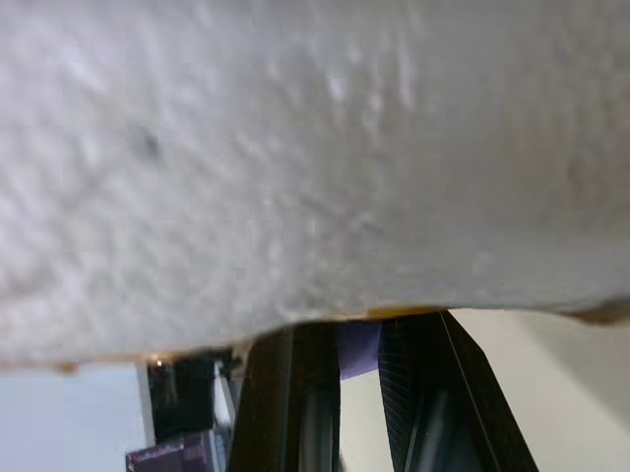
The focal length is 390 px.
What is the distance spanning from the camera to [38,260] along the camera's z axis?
0.049 meters

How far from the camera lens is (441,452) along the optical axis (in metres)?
0.061

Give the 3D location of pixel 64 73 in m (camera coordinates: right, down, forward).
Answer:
(-0.028, -0.019, 0.043)

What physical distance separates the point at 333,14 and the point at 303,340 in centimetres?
4.7

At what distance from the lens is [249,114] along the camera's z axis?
46mm

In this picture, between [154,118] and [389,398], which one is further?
[389,398]

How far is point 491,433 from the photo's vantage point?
2.20 inches

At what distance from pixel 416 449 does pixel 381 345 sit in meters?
0.018

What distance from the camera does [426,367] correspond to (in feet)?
0.206

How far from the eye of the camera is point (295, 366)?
0.060 m

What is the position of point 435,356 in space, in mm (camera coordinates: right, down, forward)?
(20, 19, 63)

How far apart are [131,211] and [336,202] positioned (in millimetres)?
27

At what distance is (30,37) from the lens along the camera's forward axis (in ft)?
0.134

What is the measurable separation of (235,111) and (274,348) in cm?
3.7

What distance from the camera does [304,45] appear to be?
43 mm

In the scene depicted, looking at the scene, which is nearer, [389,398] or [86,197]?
[86,197]

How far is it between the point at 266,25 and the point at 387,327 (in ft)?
0.170

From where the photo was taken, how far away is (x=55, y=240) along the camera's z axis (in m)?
0.049

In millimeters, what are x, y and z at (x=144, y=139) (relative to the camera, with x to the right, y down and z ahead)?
(-21, -12, 47)

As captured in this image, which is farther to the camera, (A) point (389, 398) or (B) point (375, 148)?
(A) point (389, 398)
